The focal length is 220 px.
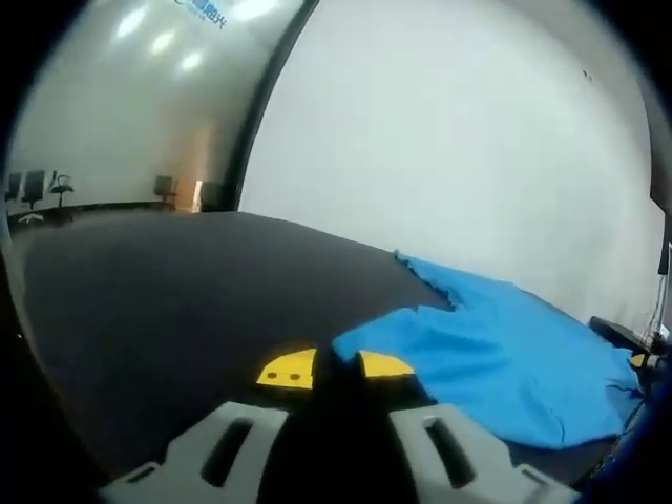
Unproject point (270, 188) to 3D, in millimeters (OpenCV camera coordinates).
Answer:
(-233, -212, 696)

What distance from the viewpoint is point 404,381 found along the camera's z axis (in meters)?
0.080

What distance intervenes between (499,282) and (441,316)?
0.496m

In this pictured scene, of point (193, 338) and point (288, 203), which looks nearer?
point (193, 338)

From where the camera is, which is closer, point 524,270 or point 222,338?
point 222,338

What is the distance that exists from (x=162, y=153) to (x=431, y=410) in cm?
62.4

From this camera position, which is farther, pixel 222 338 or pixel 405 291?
pixel 405 291

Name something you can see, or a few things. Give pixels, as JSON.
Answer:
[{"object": "blue cloth", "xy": [504, 357]}, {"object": "dark table", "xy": [158, 305]}]

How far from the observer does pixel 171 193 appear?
45.2 cm

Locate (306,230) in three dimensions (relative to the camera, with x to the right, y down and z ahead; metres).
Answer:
(-0.096, -0.061, 0.622)

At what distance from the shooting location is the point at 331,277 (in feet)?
0.891

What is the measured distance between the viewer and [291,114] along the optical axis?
0.642 metres

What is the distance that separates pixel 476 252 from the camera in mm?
658

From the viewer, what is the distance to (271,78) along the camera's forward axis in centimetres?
59.8

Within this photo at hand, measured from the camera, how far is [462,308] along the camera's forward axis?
0.805 ft

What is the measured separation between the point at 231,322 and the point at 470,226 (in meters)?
0.737

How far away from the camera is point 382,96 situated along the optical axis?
0.600 meters

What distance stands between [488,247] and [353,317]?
692mm
